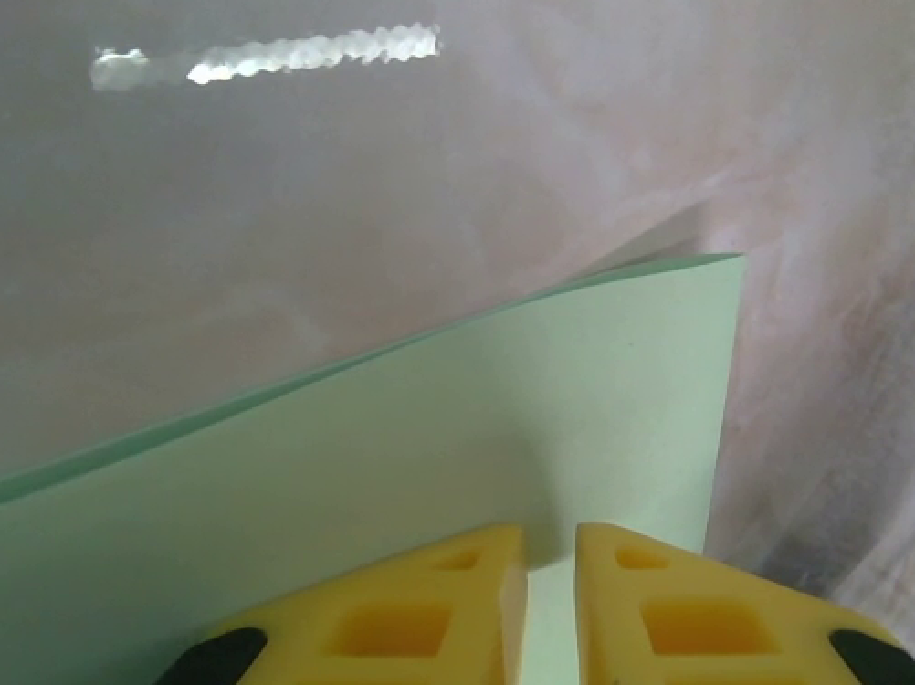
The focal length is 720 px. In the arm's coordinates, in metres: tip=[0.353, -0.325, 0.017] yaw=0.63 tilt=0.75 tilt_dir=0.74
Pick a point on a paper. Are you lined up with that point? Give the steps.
Paper: at (561, 410)
Going straight down, the gripper lands at: (544, 553)
Gap right in the image ≈ 0.003 m
Gap up in the image ≈ 0.021 m
Image right, in the arm's axes = (cos(yaw), sin(yaw)) = (cos(0.63), sin(0.63)) = (0.808, 0.589)
Image up, in the arm's axes = (-sin(yaw), cos(yaw)) = (-0.589, 0.808)
Move = gap right × image right + gap up × image up = 0.003 × (0.808, 0.589) + 0.021 × (-0.589, 0.808) = (-0.010, 0.019) m
New position = tip + move = (0.353, -0.325) + (-0.010, 0.019) = (0.343, -0.306) m
Distance to move = √((-0.010)² + 0.019²) = 0.021 m
Lined up (within 0.02 m)? 0.021 ≥ 0.02, so no
